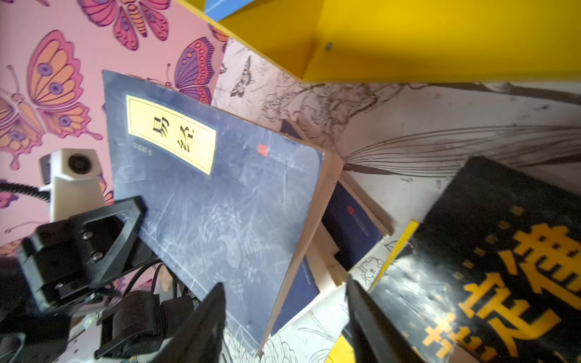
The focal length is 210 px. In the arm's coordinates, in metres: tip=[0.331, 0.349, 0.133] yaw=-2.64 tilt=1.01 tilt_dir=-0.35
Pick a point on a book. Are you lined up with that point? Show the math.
Book: at (234, 187)
Where the gripper would land if lowered vertically: (388, 260)
Error right in the image ≈ -0.042 m
Error up in the image ≈ 0.052 m
Image right, in the arm's axes = (cos(yaw), sin(yaw)) = (cos(-2.64), sin(-2.64)) = (-0.877, -0.481)
Image up, in the arm's axes = (-sin(yaw), cos(yaw)) = (0.481, -0.877)
Move = error right · image right + error up · image up = -0.042 · (-0.877, -0.481) + 0.052 · (0.481, -0.877) = (0.062, -0.025) m
Goal = tip + move = (0.331, 0.349) + (0.062, -0.025) = (0.393, 0.324) m
Distance to move = √(0.062² + (-0.025)²) = 0.067 m
Lined up (within 0.02 m)? 0.067 ≥ 0.02, so no
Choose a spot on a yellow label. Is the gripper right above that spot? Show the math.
Yellow label: at (156, 124)
Where the gripper would land if lowered vertically: (388, 260)
Error right in the image ≈ -0.104 m
Error up in the image ≈ 0.102 m
Image right, in the arm's axes = (cos(yaw), sin(yaw)) = (cos(-2.64), sin(-2.64)) = (-0.877, -0.481)
Image up, in the arm's axes = (-sin(yaw), cos(yaw)) = (0.481, -0.877)
Move = error right · image right + error up · image up = -0.104 · (-0.877, -0.481) + 0.102 · (0.481, -0.877) = (0.140, -0.039) m
Goal = tip + move = (0.331, 0.349) + (0.140, -0.039) = (0.471, 0.310) m
Distance to move = √(0.140² + (-0.039)²) = 0.145 m
Lined up (within 0.02 m)? 0.145 ≥ 0.02, so no
